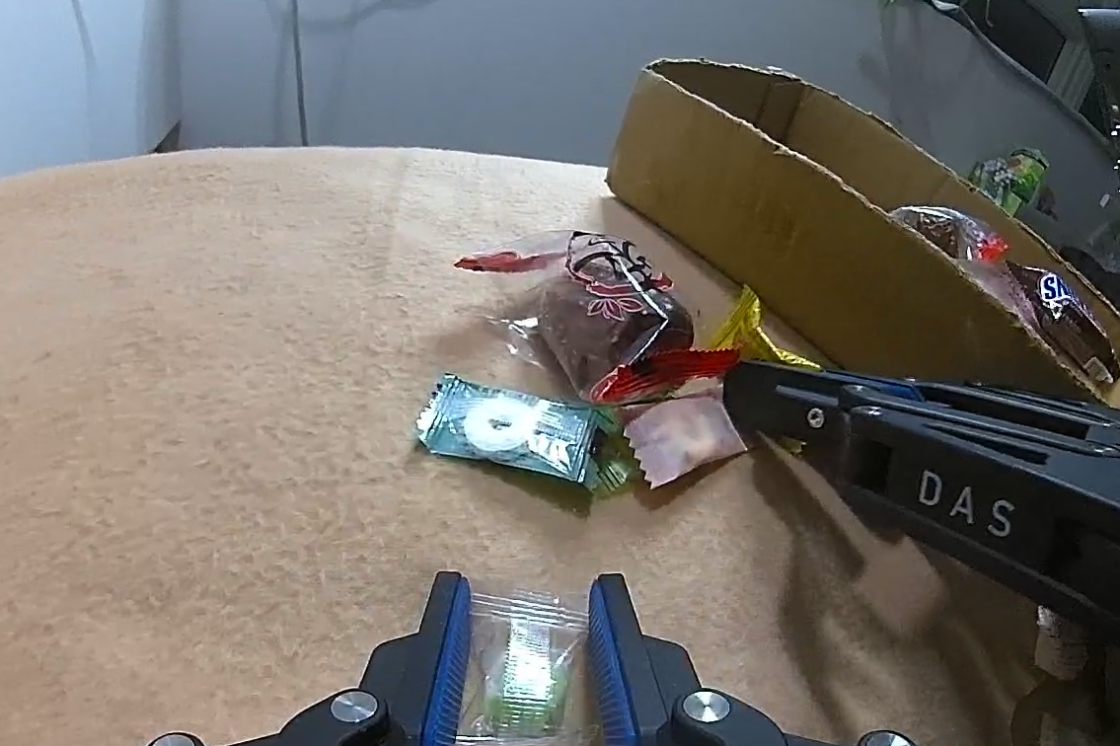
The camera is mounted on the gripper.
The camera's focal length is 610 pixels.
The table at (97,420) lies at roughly 13 cm from the camera.
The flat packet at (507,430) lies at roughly 15 cm from the camera.
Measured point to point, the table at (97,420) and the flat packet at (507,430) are 11 cm apart.
